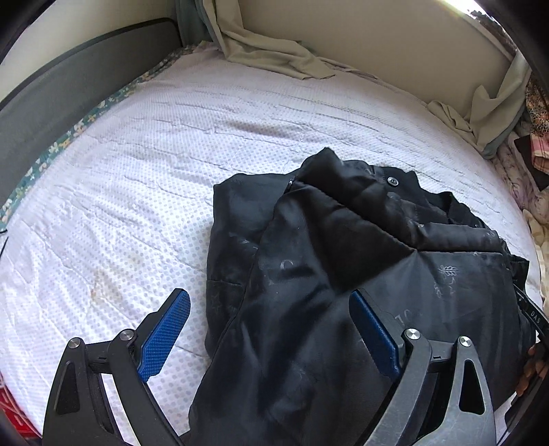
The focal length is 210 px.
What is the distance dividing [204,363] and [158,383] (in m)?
0.047

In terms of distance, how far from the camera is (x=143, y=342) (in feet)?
0.201

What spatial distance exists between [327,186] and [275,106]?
0.337 meters

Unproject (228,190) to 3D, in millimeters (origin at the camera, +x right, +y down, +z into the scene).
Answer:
(-33, -34, 169)

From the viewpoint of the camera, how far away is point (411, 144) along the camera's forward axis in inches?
13.92

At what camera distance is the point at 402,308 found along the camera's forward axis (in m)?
0.119

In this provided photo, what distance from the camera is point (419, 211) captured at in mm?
180

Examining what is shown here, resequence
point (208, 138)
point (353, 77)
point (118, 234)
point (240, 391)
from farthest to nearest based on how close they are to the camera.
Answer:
point (353, 77)
point (208, 138)
point (118, 234)
point (240, 391)

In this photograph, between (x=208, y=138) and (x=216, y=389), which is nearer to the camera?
(x=216, y=389)

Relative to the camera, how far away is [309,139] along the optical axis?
31.6cm

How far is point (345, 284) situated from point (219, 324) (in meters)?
0.088

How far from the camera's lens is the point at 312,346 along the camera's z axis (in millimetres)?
101

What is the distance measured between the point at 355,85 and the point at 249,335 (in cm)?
70.9

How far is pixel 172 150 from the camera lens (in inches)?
11.26

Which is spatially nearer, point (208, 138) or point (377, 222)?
point (377, 222)

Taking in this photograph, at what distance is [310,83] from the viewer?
46.5 centimetres

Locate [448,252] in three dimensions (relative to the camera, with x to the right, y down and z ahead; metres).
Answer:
(0.166, 0.018, 0.140)

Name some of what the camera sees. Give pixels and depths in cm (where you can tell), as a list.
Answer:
- dark grey panel (51, 103)
- white bedcover (144, 178): 25.1 cm
